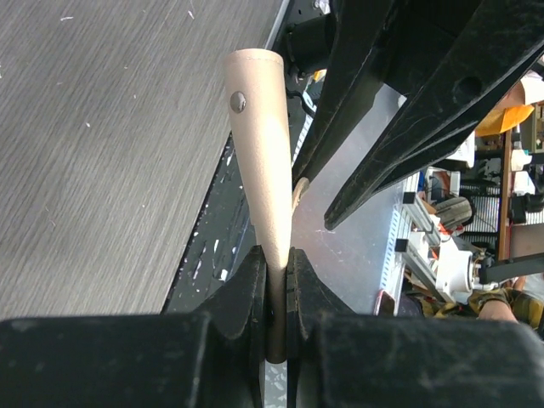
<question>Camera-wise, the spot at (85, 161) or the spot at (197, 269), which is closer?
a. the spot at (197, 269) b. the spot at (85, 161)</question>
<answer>b</answer>
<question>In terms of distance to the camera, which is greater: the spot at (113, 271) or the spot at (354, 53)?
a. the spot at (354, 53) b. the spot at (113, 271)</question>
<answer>b</answer>
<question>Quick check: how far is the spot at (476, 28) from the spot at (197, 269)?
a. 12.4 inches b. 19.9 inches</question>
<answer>a</answer>
